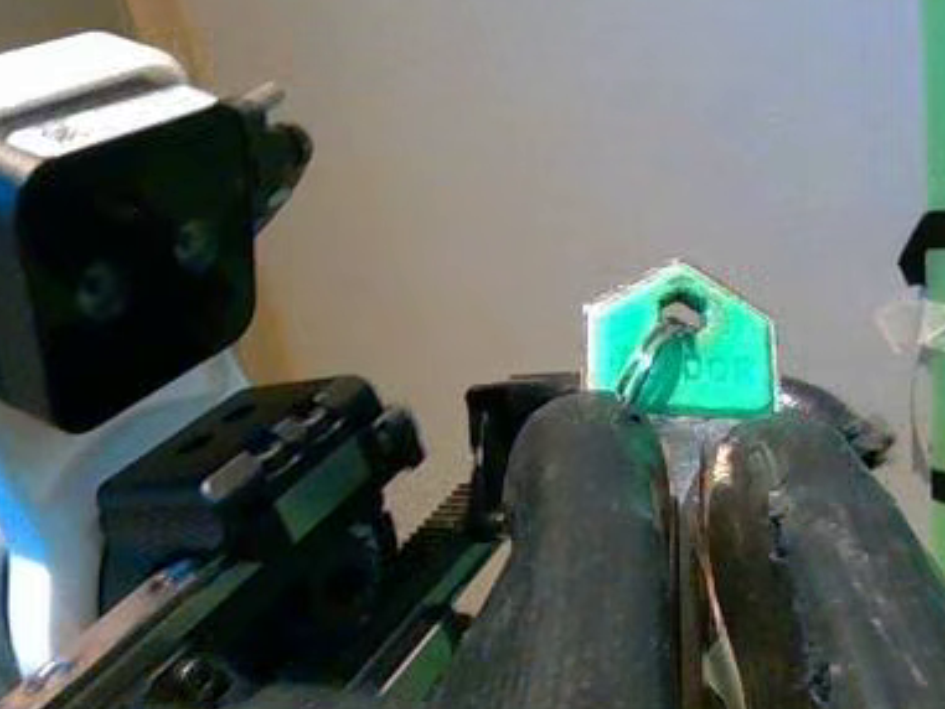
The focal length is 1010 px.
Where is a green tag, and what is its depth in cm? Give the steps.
Pixel: (678, 345)
Edge pixels: (586, 339), (775, 339)
Apparent size = 775 - 586 = 189 px
True size ≈ 2.1 cm
Depth = focal length × true size / apparent size = 1010 × 2.1 / 189 = 11.2 cm
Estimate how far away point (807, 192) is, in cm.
44.0
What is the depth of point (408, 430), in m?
0.170
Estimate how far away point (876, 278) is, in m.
0.429
